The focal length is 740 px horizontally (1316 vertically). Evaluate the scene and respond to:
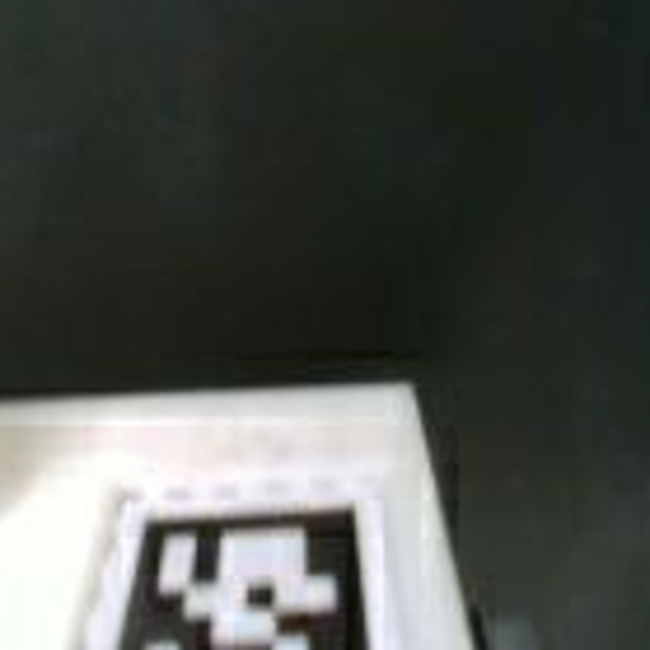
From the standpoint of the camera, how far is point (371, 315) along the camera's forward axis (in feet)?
0.348

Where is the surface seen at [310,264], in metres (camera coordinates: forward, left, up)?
(0.104, 0.002, 0.005)

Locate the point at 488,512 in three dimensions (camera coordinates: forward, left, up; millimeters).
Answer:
(112, -24, -16)

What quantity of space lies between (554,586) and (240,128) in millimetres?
61

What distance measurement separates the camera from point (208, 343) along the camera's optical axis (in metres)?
0.106

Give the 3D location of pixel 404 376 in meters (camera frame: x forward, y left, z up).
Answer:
(0.108, -0.012, -0.004)

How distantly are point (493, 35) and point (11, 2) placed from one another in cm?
6.5

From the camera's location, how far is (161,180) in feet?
0.333

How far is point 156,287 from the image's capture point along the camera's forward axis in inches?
4.09

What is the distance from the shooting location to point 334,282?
0.345ft

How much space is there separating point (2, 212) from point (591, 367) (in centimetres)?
8.5

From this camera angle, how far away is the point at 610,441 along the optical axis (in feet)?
0.364

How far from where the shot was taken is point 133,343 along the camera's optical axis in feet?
0.344

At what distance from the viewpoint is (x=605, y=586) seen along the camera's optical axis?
0.376 ft

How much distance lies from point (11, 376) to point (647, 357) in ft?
0.301

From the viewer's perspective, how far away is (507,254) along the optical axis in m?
0.106
